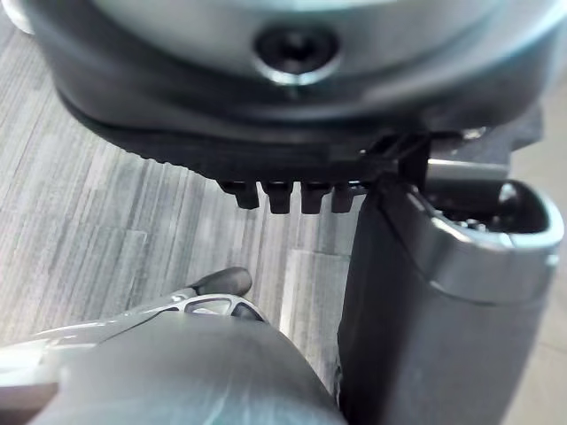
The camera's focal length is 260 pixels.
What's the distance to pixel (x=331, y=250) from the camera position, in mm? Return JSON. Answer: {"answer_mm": 614}
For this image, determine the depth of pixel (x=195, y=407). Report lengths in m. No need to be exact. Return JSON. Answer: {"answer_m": 0.07}
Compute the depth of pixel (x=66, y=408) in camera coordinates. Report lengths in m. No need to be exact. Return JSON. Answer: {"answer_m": 0.07}
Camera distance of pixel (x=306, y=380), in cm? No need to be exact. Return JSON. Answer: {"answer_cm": 9}
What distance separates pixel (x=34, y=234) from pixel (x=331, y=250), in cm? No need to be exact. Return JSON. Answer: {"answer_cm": 61}
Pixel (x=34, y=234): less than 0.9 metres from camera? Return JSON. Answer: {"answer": true}
